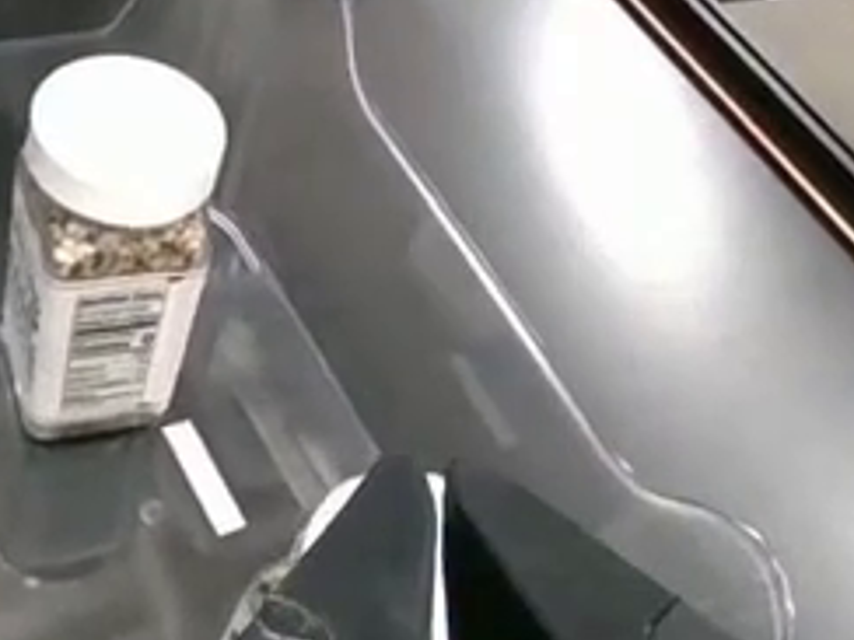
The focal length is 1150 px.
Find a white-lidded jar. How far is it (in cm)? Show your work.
Position in the image: (124, 148)
Opposite edges: (10, 235), (204, 265)
Span in pixels = √((204 − 10)² + (265 − 235)²) = 196 px
Actual span ≈ 4.8 cm
Distance = focal length × actual span ÷ span in pixels = 1150 × 4.8 ÷ 196 = 28.2 cm
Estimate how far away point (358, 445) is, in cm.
36.5
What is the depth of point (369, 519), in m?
0.090
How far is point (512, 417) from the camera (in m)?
0.308
